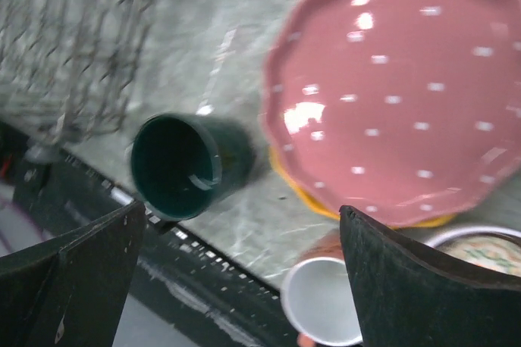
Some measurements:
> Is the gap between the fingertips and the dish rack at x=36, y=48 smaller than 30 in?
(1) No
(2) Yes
(2) Yes
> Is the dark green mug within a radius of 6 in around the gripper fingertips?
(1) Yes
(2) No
(2) No
